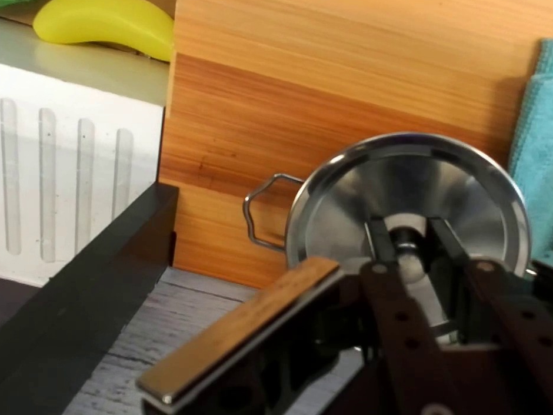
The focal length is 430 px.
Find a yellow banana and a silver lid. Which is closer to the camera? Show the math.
Yellow banana: at (110, 16), depth ≈ 26.1 cm
Silver lid: at (406, 177), depth ≈ 16.9 cm
Depths: 16.9 < 26.1
Closer: silver lid
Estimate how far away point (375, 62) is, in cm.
18.6
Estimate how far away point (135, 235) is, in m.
0.176
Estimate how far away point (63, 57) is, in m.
0.236
